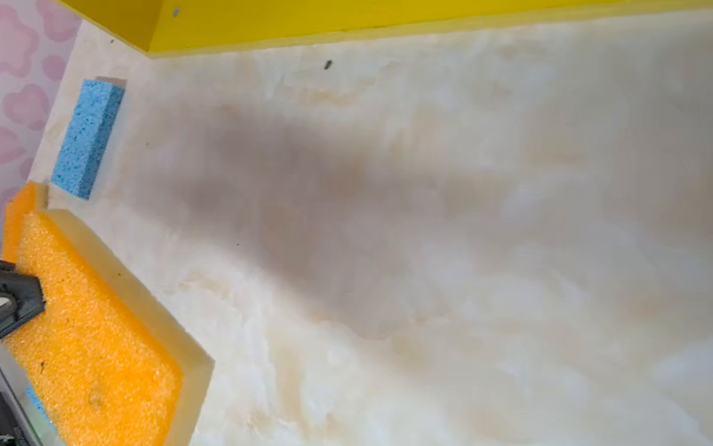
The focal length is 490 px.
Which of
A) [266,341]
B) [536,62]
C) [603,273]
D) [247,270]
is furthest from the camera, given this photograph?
[247,270]

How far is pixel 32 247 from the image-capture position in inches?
7.66

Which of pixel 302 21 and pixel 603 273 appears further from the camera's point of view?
pixel 302 21

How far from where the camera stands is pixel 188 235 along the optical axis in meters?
0.37

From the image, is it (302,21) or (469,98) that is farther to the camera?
(302,21)

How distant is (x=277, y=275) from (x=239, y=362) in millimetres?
59

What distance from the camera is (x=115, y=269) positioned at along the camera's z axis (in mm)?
188

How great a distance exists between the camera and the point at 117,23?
41.8cm

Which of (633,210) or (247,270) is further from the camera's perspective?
(247,270)

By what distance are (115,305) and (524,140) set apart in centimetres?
20.1

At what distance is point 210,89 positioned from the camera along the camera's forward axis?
0.40 metres

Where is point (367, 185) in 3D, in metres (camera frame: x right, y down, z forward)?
(0.004, -0.020, 0.300)

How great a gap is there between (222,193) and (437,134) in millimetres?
164

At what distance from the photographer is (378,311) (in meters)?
0.28

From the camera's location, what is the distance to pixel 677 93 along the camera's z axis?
9.33 inches

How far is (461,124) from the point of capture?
0.920 ft

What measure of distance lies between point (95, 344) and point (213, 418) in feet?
0.55

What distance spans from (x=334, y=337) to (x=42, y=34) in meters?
0.62

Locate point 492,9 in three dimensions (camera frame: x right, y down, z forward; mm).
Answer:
(64, -100, 273)

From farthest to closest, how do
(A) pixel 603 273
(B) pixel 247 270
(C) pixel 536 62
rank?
(B) pixel 247 270 > (C) pixel 536 62 > (A) pixel 603 273

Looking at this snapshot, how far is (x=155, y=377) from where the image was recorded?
156 mm

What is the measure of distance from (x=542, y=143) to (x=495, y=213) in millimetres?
36

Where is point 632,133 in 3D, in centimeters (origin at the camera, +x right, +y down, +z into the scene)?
(11.0, -3.5, 24.1)
